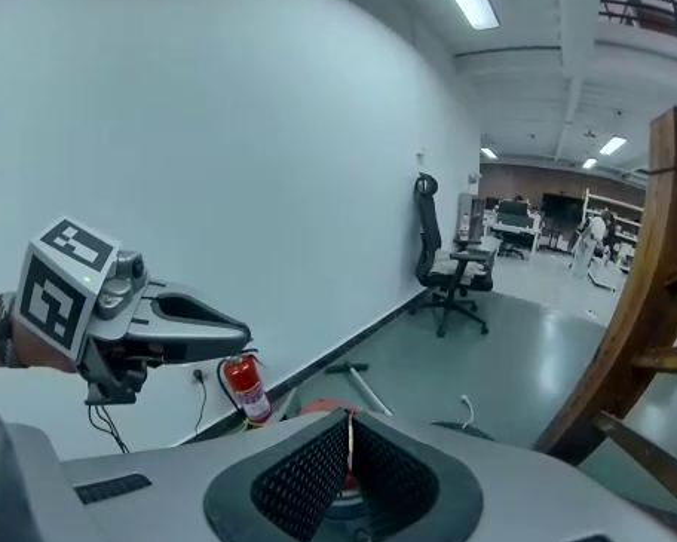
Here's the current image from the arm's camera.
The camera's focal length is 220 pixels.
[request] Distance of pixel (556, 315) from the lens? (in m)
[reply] 1.74 m
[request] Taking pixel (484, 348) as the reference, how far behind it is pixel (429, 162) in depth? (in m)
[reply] 0.34 m
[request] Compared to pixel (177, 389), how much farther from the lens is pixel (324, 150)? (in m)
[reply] 0.31 m
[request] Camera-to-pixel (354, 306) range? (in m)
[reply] 1.41 m
